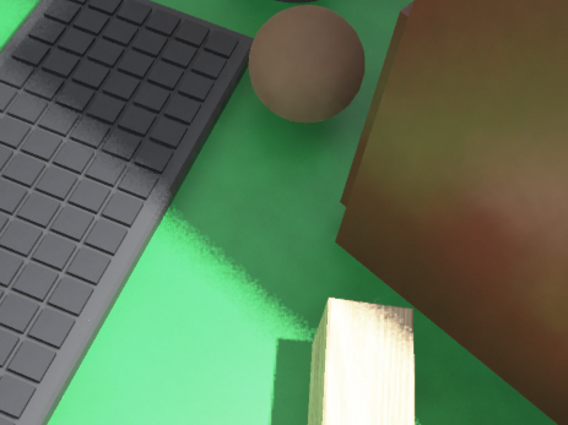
Operator: Which sits closer to the camera, the surface at x=468, y=246 or the ball located at x=307, y=64, in this frame?
Robot: The surface at x=468, y=246
Operator: Need the closer of the surface at x=561, y=130 and the surface at x=10, y=183 to the camera.
Robot: The surface at x=561, y=130
Operator: Compare the depth of the surface at x=356, y=246 and the surface at x=487, y=7. Which is farther?
Robot: The surface at x=356, y=246
Operator: How far does the surface at x=487, y=7 sit from the ball located at x=307, y=64?
Robot: 17.3 cm
Operator: please estimate depth for the surface at x=308, y=326
Robot: 49.9 cm
Operator: What's the distance to the surface at x=44, y=184 from the camera position?
Robot: 50.6 cm
